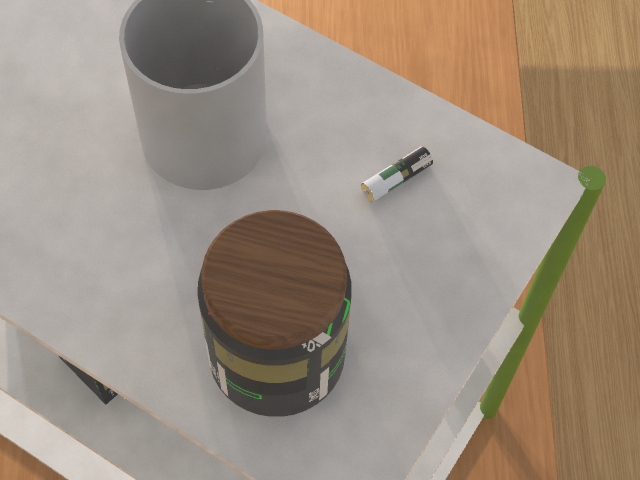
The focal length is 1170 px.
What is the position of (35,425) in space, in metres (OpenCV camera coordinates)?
(-0.288, 0.188, 1.180)

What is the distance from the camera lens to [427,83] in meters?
1.393

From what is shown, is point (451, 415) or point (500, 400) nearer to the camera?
point (451, 415)

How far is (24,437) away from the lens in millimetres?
1174

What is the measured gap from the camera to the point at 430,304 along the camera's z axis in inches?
29.10

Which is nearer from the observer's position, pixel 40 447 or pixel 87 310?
pixel 87 310

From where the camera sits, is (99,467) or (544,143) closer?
(99,467)

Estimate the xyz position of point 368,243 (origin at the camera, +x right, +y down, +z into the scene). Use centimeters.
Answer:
(3.2, 0.2, 75.8)

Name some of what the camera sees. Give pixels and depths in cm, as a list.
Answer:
- jar (275, 312): 60.6 cm

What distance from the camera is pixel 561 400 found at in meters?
1.860

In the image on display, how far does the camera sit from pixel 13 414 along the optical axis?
3.887ft

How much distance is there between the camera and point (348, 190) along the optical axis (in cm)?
77.6

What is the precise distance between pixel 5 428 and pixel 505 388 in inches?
19.74

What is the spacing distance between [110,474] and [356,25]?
24.38 inches

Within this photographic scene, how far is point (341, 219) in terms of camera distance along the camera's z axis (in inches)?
30.16

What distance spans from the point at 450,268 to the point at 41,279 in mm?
261

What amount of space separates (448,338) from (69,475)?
56.7cm

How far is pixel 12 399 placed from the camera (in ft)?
3.911
